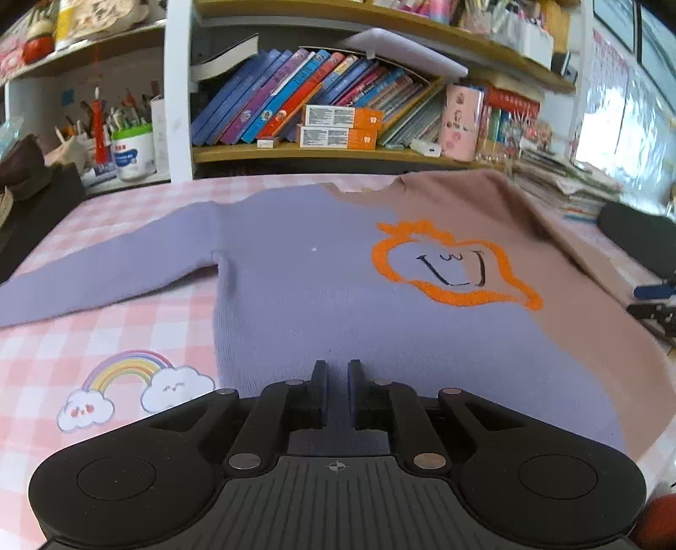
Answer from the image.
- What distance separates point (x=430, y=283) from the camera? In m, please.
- 0.238 m
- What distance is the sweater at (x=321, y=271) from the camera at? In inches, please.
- 9.7 in
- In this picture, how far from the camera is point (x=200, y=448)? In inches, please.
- 2.4 in
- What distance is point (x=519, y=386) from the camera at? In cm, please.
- 15.9 cm
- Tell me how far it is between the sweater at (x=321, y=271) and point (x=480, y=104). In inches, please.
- 22.4 in
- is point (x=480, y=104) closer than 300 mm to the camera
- no
